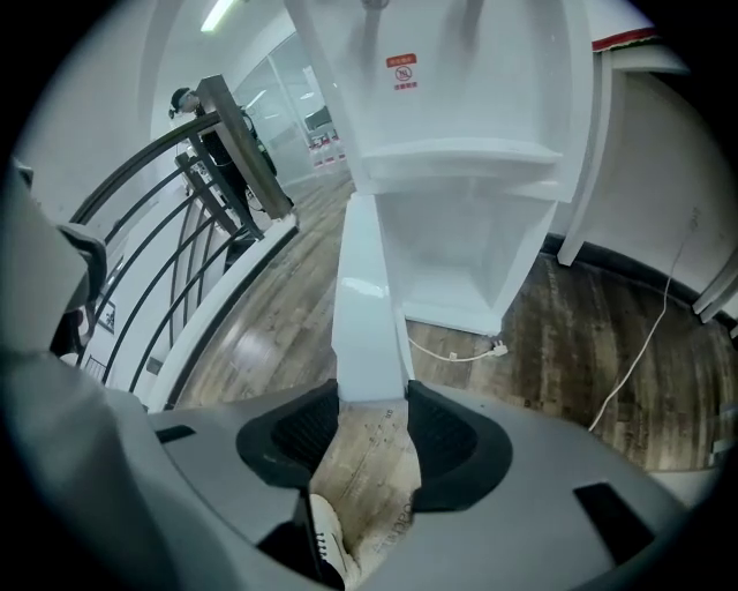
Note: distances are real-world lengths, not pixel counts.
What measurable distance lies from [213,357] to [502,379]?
1.21m

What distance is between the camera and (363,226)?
0.17 metres

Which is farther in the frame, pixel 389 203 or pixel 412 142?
pixel 389 203

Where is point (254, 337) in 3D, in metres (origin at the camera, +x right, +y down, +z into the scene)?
(-0.534, 0.171, 0.699)

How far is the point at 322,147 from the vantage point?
208.7 cm

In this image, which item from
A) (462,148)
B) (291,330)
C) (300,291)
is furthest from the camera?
(300,291)

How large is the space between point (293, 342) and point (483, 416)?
674 millimetres

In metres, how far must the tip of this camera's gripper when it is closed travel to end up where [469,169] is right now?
0.22

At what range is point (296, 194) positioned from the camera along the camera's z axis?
83.51 inches

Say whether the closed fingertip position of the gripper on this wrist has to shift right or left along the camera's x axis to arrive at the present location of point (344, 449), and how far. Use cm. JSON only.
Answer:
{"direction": "left", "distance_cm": 6.5}

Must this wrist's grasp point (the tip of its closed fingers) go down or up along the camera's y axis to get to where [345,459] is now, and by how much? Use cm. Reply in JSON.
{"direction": "down", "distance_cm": 35.3}

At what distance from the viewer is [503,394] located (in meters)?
0.35

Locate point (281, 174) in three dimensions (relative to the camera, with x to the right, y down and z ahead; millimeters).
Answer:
(-1734, -2407, 2733)

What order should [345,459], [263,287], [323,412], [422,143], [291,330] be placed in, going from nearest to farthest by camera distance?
[323,412], [422,143], [345,459], [291,330], [263,287]

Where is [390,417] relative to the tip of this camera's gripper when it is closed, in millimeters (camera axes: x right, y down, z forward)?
(53, 243, 287)

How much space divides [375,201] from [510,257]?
0.889 feet

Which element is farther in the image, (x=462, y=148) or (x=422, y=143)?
(x=422, y=143)

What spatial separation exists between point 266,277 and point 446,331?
3.283 ft

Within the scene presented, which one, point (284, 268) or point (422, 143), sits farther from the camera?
point (284, 268)

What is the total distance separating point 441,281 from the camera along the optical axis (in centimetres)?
51.2

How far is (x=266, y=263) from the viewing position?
1.05 meters

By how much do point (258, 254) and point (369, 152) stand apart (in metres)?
1.14

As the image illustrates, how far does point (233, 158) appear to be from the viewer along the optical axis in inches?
31.51

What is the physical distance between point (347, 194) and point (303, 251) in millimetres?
821

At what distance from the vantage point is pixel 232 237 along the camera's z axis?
3.045 ft

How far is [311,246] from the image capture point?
1014 millimetres

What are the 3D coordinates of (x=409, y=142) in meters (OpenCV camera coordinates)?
(0.048, -0.201, 0.176)
